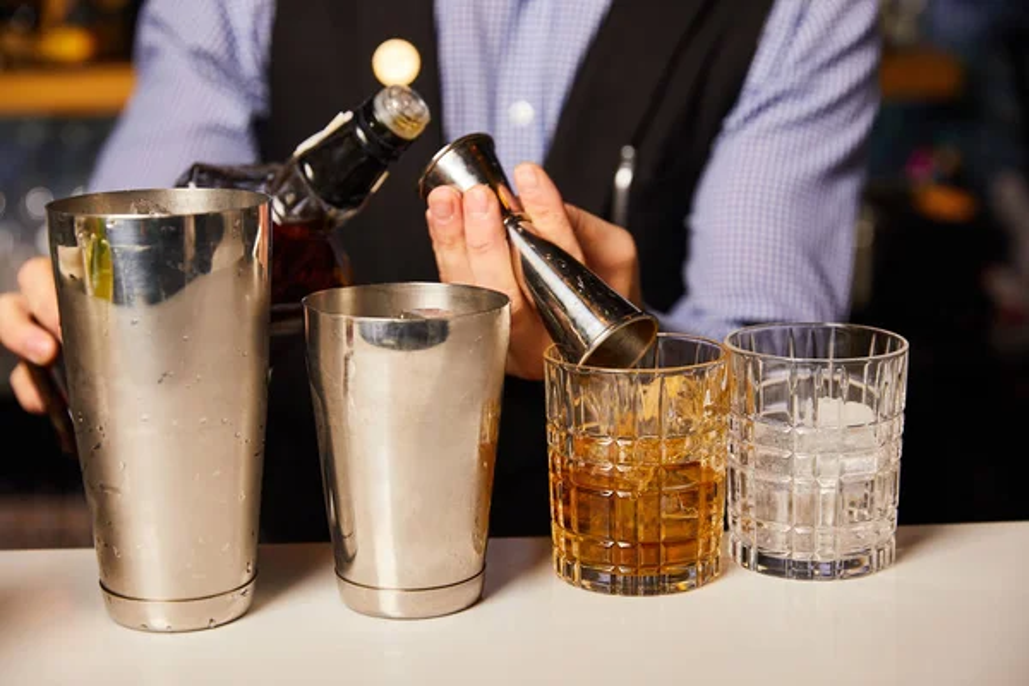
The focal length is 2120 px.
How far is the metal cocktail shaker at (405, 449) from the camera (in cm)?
87.8
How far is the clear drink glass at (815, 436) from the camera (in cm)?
93.7
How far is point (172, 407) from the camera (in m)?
0.87
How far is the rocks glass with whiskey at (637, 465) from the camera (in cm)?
91.9
